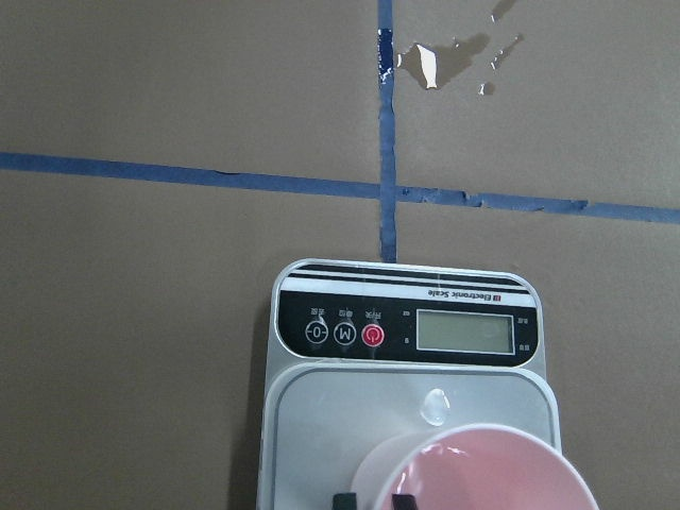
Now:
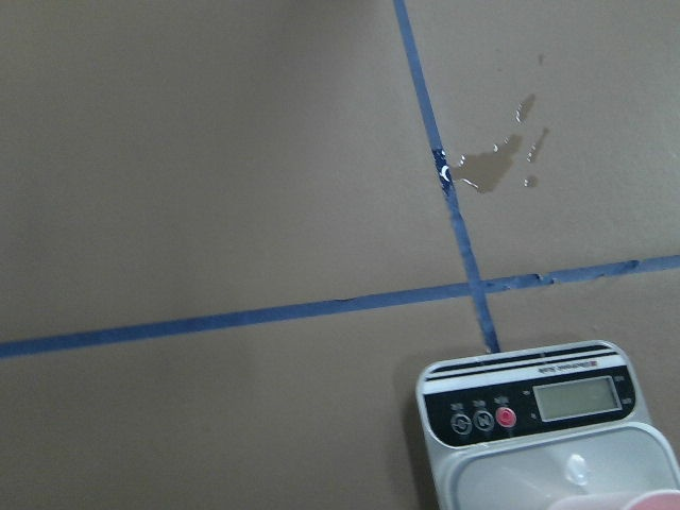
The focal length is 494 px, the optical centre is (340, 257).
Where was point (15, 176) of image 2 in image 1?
out of view
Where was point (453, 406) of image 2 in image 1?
[313, 310]
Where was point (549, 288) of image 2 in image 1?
[474, 210]
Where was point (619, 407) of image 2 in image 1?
[513, 352]
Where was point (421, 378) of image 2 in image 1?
[284, 272]
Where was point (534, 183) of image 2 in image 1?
[491, 91]
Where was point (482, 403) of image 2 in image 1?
[349, 314]
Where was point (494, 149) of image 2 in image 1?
[454, 44]
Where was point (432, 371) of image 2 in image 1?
[300, 267]
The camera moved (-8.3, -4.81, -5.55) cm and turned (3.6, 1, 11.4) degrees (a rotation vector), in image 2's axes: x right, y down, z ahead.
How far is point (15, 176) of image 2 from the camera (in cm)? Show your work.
Match in image 1: out of view, so can't triangulate
Depth ≈ 36.1 cm
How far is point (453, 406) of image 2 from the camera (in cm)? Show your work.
Match in image 1: (313, 310)
Lens distortion: small
Without the rotation = (313, 310) rotated by (-3.6, -1, -11.4) degrees = (318, 347)
Parallax in x = 318 - 453 = -135 px
Pixels from centre = 318 - 340 = -22 px
Depth = (focal length · move right - pixels from centre · move ahead) / parallax = (494 · (-8.3) - (-22) · (-5.55)) / (-135) = (-4100.2 - 122.1) / (-135) = -4222.3 / (-135) = 31.3 cm
